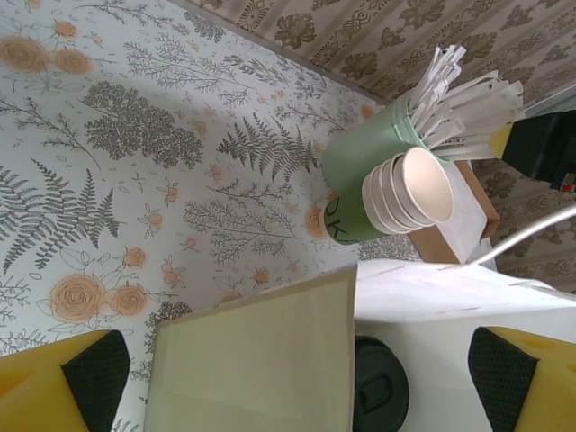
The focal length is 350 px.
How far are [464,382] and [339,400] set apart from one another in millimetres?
223

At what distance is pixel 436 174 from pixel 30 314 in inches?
16.41

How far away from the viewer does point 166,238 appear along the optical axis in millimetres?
357

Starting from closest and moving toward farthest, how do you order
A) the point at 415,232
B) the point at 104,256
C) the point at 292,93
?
1. the point at 104,256
2. the point at 292,93
3. the point at 415,232

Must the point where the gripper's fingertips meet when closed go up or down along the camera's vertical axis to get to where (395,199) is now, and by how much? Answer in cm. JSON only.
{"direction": "up", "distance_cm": 5.2}

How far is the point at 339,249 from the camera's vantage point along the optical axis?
49.1 centimetres

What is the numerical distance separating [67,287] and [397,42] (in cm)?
58.7

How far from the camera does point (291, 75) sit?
21.61 inches

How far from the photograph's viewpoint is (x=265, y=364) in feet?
0.502

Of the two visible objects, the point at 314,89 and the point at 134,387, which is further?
the point at 314,89

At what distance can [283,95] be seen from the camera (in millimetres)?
524

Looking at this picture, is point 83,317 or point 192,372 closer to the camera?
point 192,372

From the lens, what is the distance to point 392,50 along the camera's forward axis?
0.602 m

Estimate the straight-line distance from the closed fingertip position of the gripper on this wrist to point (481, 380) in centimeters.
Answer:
4.8

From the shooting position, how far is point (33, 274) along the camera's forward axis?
286mm

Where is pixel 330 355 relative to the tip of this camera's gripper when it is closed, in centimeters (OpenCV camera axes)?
(1.2, 1.4, 2.8)

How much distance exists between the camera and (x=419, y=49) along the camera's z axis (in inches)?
23.64

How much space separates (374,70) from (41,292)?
1.991ft

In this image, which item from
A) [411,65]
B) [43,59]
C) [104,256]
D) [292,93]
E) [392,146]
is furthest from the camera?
[411,65]

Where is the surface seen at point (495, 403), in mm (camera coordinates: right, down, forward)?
(50, 45, 84)

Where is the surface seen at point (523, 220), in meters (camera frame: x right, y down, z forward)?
(0.516, 0.008, 0.771)

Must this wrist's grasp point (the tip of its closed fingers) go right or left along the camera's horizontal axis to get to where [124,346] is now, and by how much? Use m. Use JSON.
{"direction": "left", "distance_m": 0.047}

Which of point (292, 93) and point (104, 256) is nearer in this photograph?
point (104, 256)

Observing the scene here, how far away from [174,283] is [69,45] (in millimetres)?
271

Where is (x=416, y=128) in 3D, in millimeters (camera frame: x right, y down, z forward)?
(142, -101, 398)

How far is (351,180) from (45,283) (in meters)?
0.364

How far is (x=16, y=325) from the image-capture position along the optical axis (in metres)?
0.270
